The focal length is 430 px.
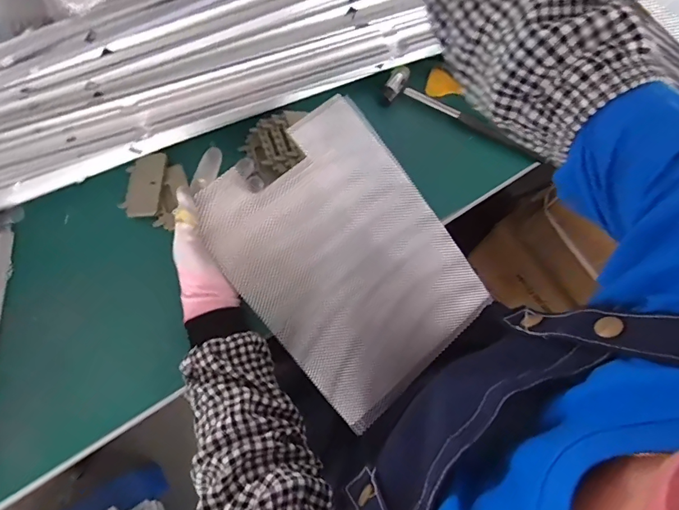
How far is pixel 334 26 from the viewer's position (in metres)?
0.59

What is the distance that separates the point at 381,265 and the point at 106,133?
362 millimetres

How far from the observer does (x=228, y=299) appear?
19.20 inches

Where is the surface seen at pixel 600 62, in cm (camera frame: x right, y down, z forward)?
(17.3, -12.8, 28.8)

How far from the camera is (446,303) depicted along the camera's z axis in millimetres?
571

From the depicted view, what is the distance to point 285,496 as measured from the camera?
339mm

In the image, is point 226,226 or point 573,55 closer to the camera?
point 573,55

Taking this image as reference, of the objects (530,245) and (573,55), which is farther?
(530,245)

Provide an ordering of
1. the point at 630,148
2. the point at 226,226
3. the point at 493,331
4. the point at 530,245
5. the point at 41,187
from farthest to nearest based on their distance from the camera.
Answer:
the point at 530,245, the point at 493,331, the point at 41,187, the point at 226,226, the point at 630,148

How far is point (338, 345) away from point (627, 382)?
346mm

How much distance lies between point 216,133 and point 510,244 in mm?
591

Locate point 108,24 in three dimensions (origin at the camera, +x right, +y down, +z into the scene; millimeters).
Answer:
(-289, -287, 544)

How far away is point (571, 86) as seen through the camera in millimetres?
298

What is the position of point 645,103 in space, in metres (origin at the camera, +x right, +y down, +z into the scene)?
(0.194, -0.096, 0.276)

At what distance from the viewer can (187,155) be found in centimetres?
58.2

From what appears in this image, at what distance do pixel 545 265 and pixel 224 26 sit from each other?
0.68 m

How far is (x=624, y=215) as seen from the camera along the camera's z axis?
0.955 feet

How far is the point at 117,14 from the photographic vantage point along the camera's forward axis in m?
0.55

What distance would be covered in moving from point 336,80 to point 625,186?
1.363ft

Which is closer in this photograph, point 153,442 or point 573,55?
point 573,55

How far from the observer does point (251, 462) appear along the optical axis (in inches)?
15.09

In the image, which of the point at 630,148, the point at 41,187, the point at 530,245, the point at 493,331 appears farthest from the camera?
the point at 530,245

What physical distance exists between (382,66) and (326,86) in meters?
0.08
